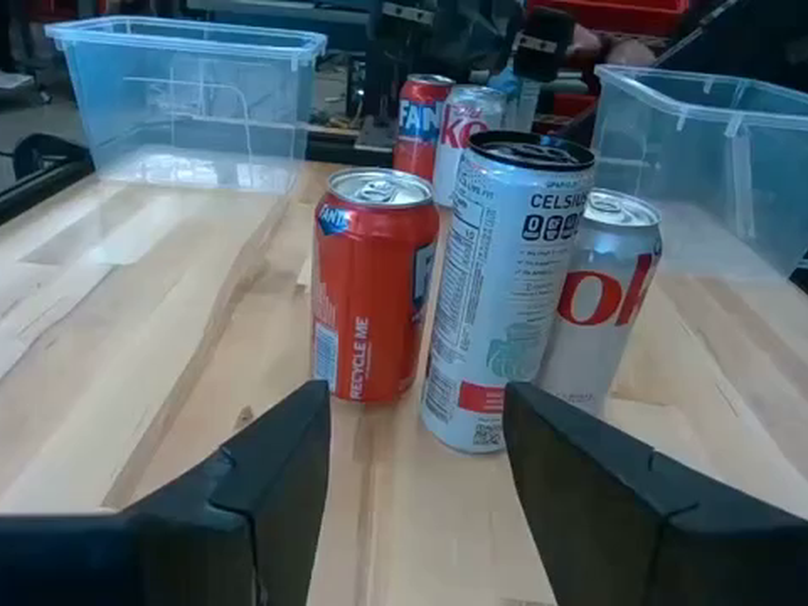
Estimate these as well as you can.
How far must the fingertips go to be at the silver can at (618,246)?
19.2 cm

